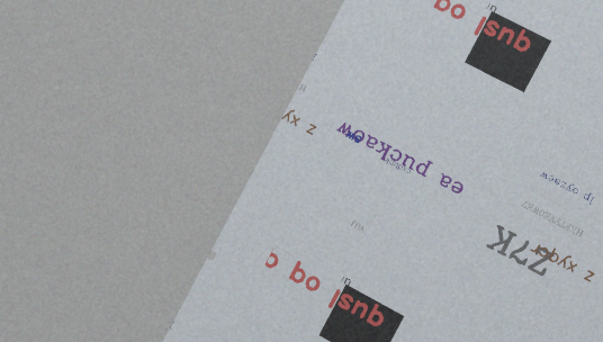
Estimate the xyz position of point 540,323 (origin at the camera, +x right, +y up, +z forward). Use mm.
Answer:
(54, -35, 197)

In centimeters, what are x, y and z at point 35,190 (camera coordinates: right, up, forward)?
(-6.5, -0.5, 21.4)

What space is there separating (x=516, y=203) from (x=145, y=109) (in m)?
0.091

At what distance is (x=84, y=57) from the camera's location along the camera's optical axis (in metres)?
0.214

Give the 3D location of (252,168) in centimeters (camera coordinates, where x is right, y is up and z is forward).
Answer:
(-1.2, 0.1, 20.7)

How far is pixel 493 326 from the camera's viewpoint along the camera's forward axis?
19.8 cm

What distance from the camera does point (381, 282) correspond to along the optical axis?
0.662ft

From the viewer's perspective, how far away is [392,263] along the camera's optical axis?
20.2 centimetres

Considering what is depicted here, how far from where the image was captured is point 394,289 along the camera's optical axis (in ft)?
0.660

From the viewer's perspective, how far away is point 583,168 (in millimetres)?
197

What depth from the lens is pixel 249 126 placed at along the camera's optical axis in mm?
208

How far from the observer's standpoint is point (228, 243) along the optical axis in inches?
8.14

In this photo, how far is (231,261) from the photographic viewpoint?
0.207 metres
